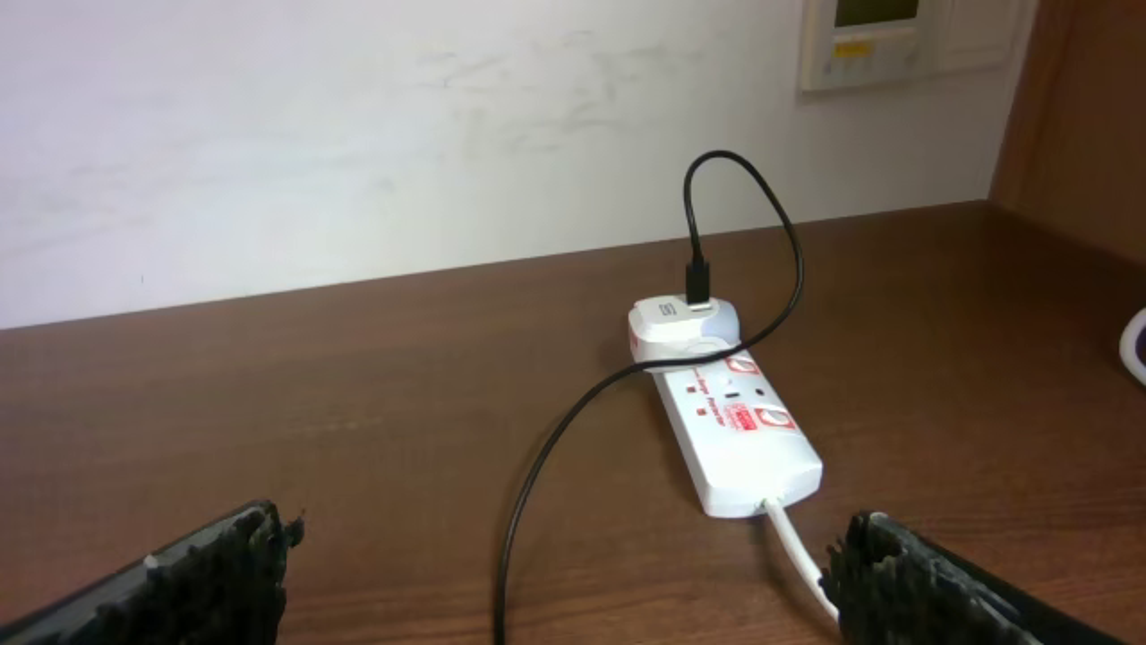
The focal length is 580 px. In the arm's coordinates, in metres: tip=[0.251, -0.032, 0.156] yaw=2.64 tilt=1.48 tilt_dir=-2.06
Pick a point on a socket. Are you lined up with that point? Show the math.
Socket: pixel (735, 430)
Going straight down, the gripper lands: below the picture
Gap right in the picture ~ 0.078 m
Gap up in the picture ~ 0.191 m
Picture right, in the arm's axes = (cos(yaw), sin(yaw)) = (cos(2.64), sin(2.64)) = (-0.877, 0.481)
Picture up, in the arm's axes = (-sin(yaw), cos(yaw)) = (-0.481, -0.877)
Move = gap right * picture right + gap up * picture up = 0.078 * (-0.877, 0.481) + 0.191 * (-0.481, -0.877) = (-0.160, -0.130) m
New position = tip + move = (0.251, -0.032) + (-0.160, -0.130) = (0.091, -0.162) m
Distance to move = sqrt((-0.160)**2 + (-0.130)**2) = 0.206 m
Lined up (within 0.02 m)? 0.206 >= 0.02, so no
